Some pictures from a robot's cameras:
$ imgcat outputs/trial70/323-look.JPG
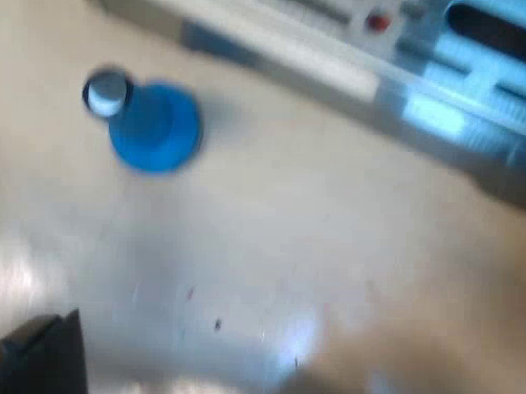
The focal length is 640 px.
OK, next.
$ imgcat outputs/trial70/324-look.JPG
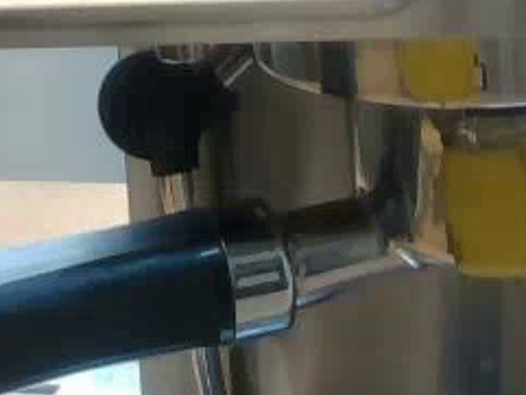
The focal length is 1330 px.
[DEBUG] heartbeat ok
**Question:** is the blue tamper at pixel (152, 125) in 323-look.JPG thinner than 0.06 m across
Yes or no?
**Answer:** yes

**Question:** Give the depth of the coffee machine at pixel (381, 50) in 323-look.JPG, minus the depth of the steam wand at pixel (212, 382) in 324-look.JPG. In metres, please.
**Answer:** -0.057 m

